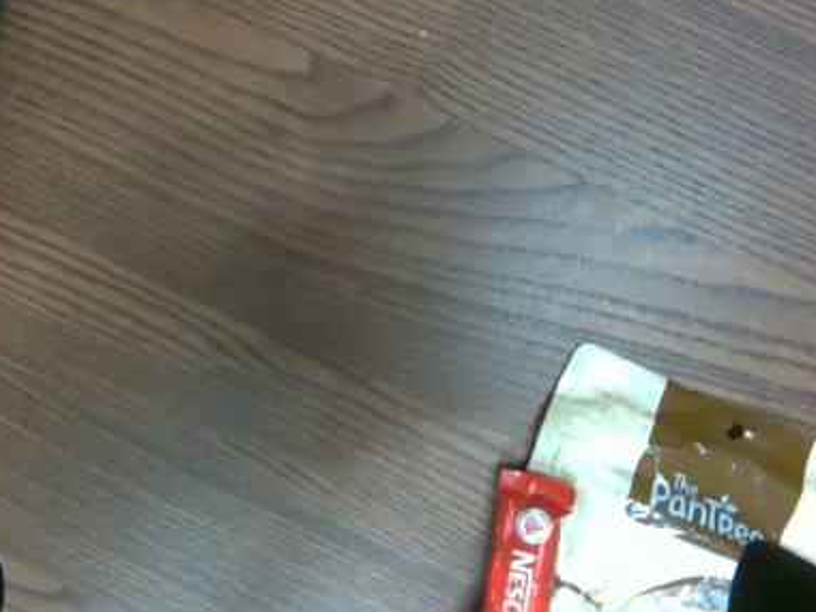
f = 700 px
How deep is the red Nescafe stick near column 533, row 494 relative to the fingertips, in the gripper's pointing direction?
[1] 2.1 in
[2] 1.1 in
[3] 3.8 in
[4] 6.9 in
4

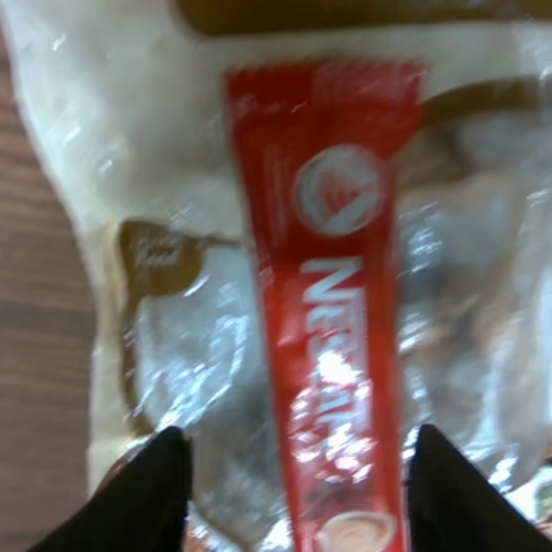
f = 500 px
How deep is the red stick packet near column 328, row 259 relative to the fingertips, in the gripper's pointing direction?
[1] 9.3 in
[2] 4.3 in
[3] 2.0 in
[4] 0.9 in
4

